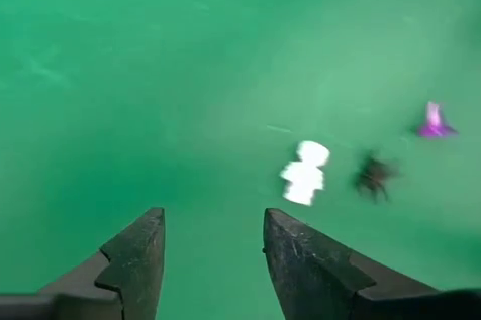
[request] Does the purple witch hat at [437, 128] appear somewhere other than left of the photo's centre?
Options: no | yes
[reply] yes
[request] To get the purple witch hat farther from the gripper, should someone slide it left or right in the camera image?
Options: left | right
[reply] right
